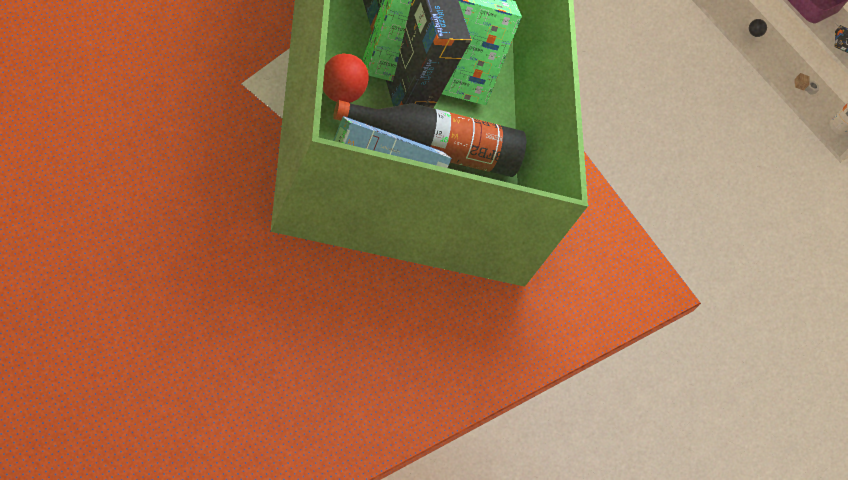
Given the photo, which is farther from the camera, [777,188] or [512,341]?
[777,188]

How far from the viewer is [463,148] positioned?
1993 mm

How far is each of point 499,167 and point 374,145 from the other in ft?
0.815

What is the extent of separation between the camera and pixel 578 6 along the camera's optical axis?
386.8 cm

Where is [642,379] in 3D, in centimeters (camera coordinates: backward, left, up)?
(-317.3, -54.0, -34.4)

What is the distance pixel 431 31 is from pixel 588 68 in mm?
1869

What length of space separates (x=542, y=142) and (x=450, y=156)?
0.475 ft

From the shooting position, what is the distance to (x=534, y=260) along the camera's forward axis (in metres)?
1.906

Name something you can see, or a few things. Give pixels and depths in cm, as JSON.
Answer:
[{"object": "bottle", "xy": [447, 134], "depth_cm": 198.2}]

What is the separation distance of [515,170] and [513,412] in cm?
108.9

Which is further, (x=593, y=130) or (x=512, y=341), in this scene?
(x=593, y=130)

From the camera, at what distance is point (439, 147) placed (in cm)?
198.7

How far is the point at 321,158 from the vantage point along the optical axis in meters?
1.717

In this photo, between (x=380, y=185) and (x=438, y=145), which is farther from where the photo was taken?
(x=438, y=145)

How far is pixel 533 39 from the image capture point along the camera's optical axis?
7.046ft

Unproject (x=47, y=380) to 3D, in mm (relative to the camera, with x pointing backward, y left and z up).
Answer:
(-1617, 474, -177)

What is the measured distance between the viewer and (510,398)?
1.845m

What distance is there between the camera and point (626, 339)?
1.979 metres
